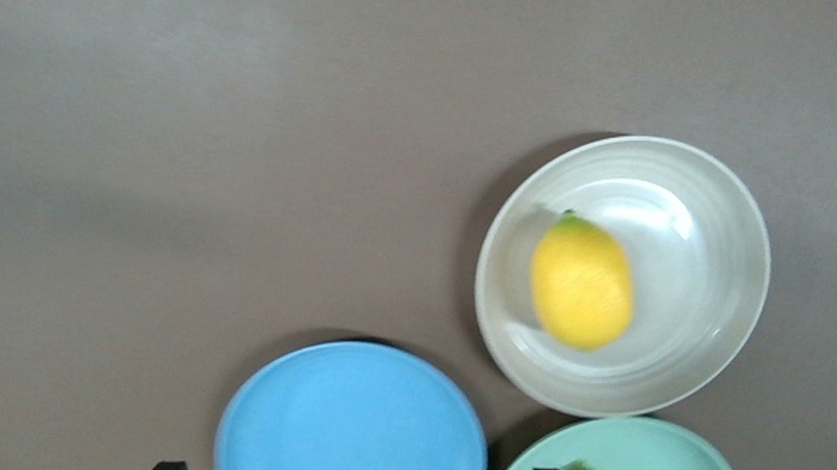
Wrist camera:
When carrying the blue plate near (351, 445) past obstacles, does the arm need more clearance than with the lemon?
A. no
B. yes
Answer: B.
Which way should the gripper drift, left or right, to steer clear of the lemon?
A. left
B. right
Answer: A.
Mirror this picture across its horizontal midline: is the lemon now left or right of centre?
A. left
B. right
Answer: B.
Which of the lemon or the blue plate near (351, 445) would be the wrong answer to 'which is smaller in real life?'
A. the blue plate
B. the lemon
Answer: A.
